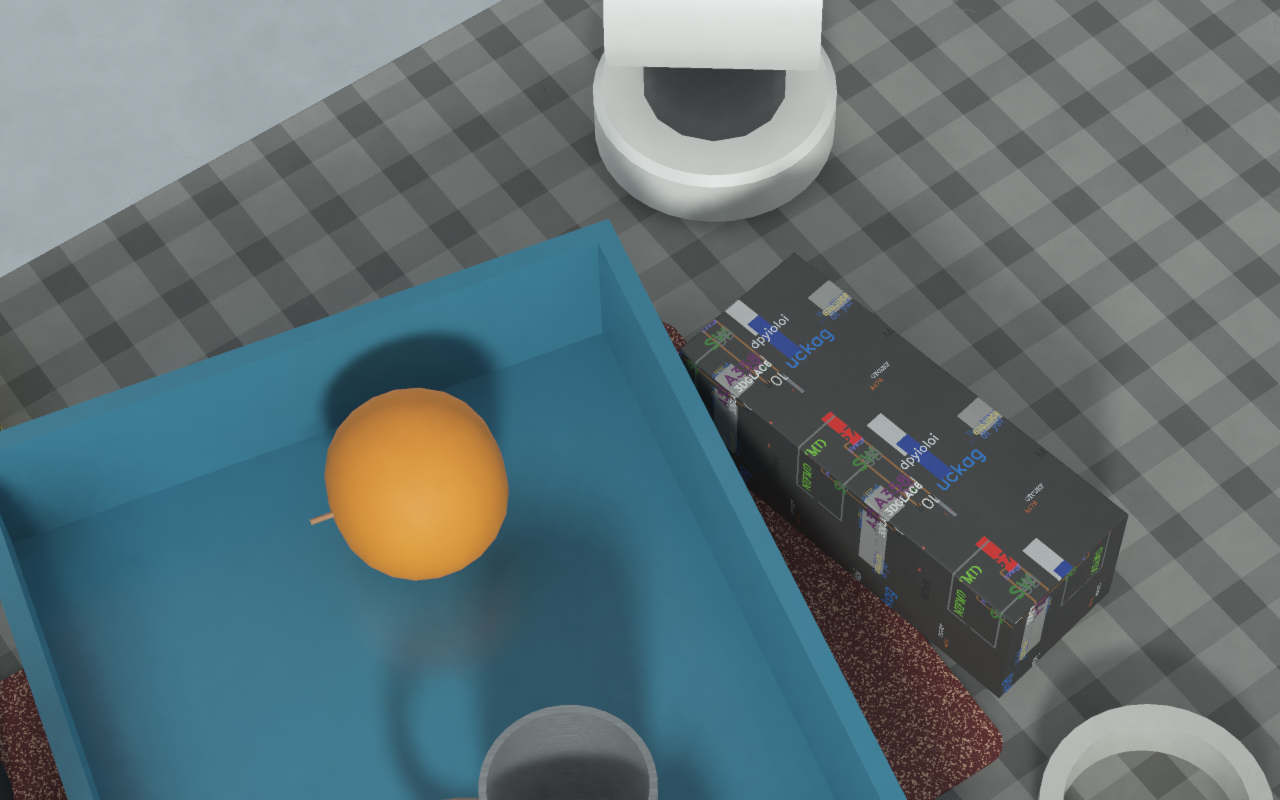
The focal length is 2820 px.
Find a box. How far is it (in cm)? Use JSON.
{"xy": [904, 474], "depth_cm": 117.9}
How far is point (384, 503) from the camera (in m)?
1.172
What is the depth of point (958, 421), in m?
1.192
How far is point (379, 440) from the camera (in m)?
1.177
